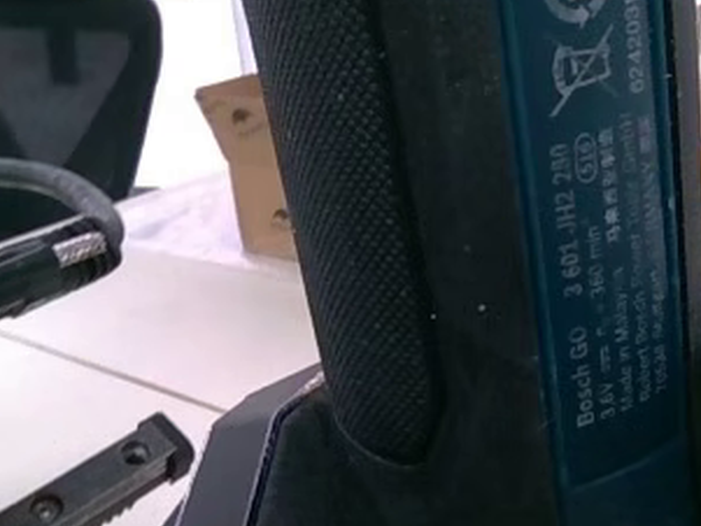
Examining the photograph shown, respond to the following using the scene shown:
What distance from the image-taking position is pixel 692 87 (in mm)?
69

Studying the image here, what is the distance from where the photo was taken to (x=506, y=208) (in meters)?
0.065

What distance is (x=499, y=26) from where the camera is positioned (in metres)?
0.062

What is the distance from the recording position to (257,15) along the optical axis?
0.228 ft

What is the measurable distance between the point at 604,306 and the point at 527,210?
0.40 inches

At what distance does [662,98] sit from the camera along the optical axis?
0.217 feet

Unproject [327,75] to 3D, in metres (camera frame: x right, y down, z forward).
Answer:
(-0.001, -0.013, 0.067)

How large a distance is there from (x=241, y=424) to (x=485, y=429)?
26 millimetres

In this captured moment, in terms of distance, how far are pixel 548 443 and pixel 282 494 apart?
0.076ft

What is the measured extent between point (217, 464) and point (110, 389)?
379 mm

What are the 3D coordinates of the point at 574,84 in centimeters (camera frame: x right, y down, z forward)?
(1.6, -1.3, 6.3)

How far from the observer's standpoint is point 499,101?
2.48 inches

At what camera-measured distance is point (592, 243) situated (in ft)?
0.218

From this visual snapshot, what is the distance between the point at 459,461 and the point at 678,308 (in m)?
0.022

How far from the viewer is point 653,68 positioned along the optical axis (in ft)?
0.215

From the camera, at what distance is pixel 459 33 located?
6.2cm

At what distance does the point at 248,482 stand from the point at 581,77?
0.042m

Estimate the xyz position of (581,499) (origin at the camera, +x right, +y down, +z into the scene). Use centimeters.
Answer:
(1.9, 2.0, 7.2)
